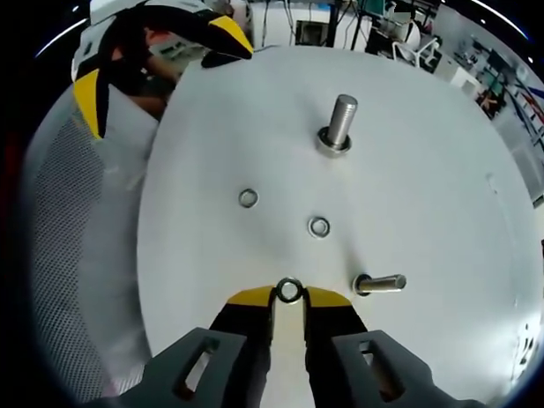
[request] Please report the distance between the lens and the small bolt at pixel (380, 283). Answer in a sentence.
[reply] The range from the camera to the small bolt at pixel (380, 283) is 9.4 centimeters.
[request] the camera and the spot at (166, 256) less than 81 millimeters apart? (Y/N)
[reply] N
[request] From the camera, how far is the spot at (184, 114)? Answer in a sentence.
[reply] The camera sees the spot at (184, 114) at a depth of 22.8 centimeters.
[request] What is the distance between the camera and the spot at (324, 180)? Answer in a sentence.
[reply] From where the picture was taken, the spot at (324, 180) is about 17.2 centimeters away.
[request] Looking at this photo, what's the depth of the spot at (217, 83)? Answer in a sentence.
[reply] The z-distance from the camera to the spot at (217, 83) is 26.1 centimeters.
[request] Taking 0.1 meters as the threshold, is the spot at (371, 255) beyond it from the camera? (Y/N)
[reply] Y
